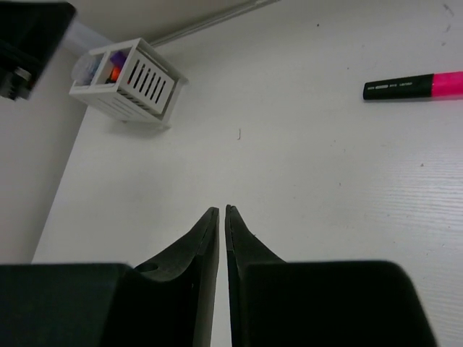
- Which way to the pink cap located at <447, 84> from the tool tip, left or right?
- Right.
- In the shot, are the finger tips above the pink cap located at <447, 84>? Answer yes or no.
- No.
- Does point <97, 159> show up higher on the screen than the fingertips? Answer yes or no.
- Yes.
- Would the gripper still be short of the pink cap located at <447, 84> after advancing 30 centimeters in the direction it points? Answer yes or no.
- No.
